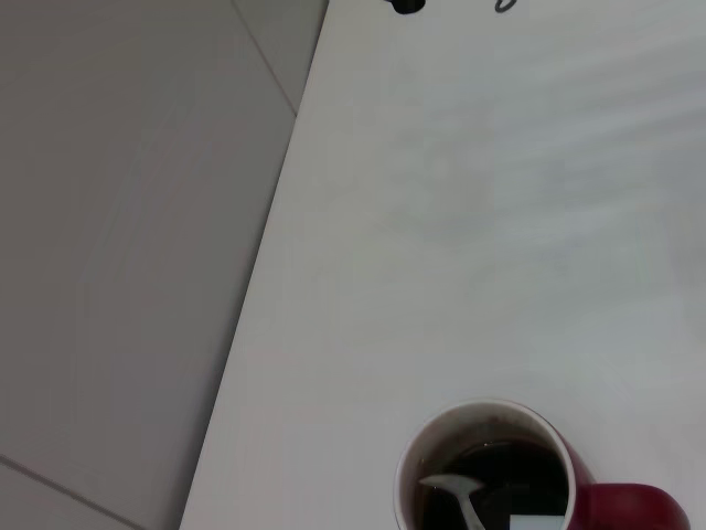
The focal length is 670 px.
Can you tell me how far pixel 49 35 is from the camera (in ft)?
1.278

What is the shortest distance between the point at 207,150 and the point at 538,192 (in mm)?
248

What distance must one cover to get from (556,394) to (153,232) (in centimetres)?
27.4

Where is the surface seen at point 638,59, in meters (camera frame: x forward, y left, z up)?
(0.515, -0.222, 0.159)

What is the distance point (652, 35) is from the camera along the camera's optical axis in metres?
0.524

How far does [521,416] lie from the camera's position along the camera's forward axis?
30.2 centimetres

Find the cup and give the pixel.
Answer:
[628, 510]

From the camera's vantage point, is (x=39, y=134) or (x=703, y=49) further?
(x=703, y=49)

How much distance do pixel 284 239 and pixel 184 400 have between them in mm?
156

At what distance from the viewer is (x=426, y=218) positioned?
502 millimetres

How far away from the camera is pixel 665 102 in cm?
48.0

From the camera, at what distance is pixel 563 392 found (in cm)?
38.1

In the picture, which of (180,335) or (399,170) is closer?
(180,335)

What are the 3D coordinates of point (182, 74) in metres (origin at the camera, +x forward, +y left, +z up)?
(0.503, 0.121, 0.144)

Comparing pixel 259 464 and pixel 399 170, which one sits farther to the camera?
pixel 399 170

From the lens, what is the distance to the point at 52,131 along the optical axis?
384 millimetres

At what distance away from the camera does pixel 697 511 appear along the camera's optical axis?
320mm

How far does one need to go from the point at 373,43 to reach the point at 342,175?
0.580 ft
